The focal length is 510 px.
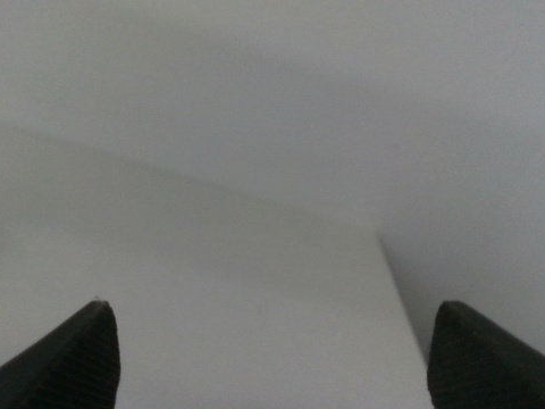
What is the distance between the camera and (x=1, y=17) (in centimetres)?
55.3

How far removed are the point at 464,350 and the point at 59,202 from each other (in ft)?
1.507

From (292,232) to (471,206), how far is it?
243mm

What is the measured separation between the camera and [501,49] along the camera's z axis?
593 mm

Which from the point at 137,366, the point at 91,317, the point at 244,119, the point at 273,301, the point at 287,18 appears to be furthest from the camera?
the point at 244,119

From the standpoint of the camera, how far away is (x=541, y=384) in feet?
0.270

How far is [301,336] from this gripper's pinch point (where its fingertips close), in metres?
0.341

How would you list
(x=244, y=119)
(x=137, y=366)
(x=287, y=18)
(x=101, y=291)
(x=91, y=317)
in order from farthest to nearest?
(x=244, y=119)
(x=287, y=18)
(x=101, y=291)
(x=137, y=366)
(x=91, y=317)

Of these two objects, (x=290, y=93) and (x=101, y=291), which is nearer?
(x=101, y=291)

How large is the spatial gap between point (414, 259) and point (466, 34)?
0.295 m

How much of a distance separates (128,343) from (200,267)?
0.128m

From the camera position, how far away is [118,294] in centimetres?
40.9

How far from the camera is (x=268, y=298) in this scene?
47.9cm

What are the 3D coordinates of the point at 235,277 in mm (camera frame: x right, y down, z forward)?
(-35, 70, 490)

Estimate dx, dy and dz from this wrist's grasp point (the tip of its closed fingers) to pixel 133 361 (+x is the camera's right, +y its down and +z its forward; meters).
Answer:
(-0.098, 0.078, 0.236)

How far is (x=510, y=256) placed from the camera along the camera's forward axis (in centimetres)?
67.0

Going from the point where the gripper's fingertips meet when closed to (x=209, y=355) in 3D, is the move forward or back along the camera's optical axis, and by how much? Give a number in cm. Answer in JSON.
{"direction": "forward", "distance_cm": 26.9}

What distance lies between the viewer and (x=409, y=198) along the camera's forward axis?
2.204 feet

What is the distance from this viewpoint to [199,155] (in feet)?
2.094

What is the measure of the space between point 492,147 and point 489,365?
1.974 ft

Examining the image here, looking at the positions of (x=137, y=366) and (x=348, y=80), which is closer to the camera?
(x=137, y=366)

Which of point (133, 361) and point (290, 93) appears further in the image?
point (290, 93)

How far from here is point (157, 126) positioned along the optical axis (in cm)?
61.8

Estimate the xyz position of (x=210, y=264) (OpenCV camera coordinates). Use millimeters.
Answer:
(-60, 58, 496)

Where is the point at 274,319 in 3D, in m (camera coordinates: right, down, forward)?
(0.001, 0.102, 0.455)

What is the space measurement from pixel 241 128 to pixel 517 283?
393 mm

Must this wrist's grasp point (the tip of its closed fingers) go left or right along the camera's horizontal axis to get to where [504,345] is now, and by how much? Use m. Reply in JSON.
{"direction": "right", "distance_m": 0.041}
